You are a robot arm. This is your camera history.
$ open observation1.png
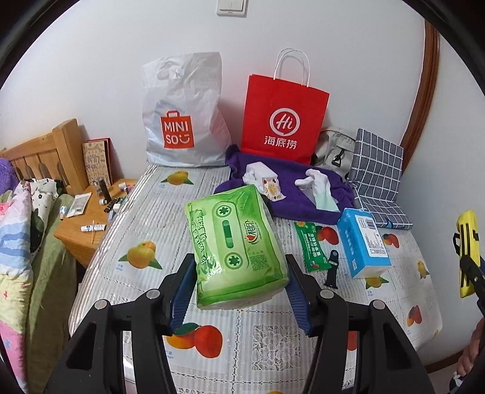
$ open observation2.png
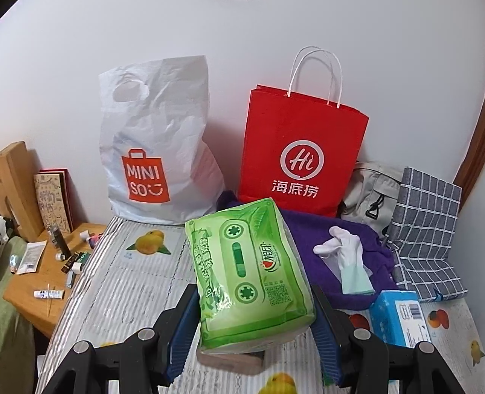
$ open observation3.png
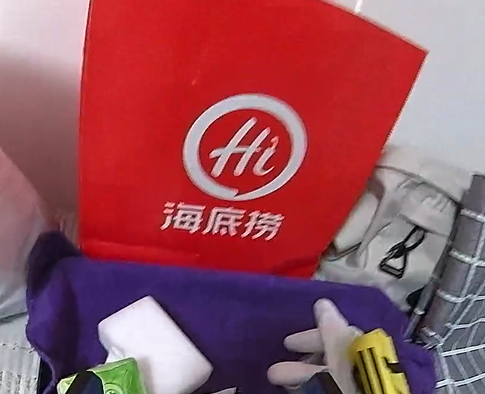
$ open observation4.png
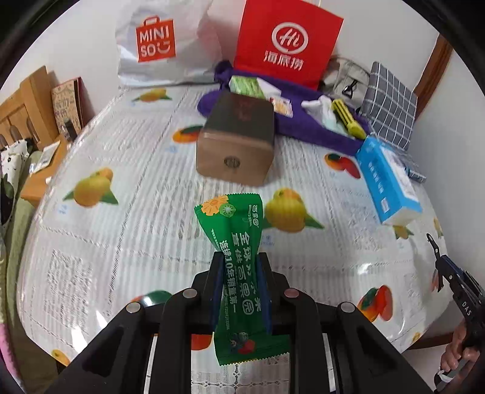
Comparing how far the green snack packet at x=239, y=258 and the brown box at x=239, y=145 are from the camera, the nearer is the green snack packet.
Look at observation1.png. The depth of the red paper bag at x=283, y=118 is 0.463 m.
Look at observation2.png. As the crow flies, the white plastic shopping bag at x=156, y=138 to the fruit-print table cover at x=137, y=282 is 0.236 m.
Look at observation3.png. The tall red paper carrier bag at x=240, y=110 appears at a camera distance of 0.234 m.
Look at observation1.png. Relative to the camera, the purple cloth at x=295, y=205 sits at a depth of 0.404 m.
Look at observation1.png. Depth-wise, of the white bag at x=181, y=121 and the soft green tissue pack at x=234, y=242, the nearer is the soft green tissue pack.
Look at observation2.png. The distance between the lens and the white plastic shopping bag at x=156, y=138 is 0.333 m.
